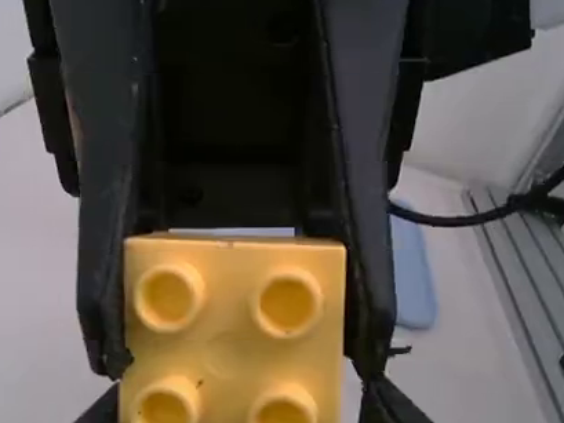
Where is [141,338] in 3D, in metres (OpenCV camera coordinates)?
(-0.020, 0.018, 0.075)

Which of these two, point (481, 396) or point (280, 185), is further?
point (481, 396)

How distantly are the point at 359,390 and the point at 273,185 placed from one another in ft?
1.231

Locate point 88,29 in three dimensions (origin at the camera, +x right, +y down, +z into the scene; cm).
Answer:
(-3.7, -3.5, 10.1)

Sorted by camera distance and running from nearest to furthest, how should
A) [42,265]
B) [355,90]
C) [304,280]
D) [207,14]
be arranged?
[304,280] < [355,90] < [207,14] < [42,265]

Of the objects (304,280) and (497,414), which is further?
(497,414)

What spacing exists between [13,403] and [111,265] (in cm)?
35.5

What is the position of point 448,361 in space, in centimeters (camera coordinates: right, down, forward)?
(16.7, 15.1, 55.0)

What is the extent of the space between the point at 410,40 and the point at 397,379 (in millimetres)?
423

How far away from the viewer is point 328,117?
93 mm

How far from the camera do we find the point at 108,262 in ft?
0.237

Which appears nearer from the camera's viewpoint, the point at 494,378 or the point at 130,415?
the point at 130,415

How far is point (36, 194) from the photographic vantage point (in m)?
0.565

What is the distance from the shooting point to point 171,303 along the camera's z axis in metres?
0.075

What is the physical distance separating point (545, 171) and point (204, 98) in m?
0.868

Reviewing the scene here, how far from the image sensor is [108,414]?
0.249ft

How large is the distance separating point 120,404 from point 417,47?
112mm

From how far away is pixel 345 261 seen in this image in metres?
0.075

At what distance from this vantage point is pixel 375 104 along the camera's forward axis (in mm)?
95

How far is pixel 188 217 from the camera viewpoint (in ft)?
0.484

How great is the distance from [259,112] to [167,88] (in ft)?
0.077

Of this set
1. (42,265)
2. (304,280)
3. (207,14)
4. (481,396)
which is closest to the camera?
(304,280)

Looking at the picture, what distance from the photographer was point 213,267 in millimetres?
75
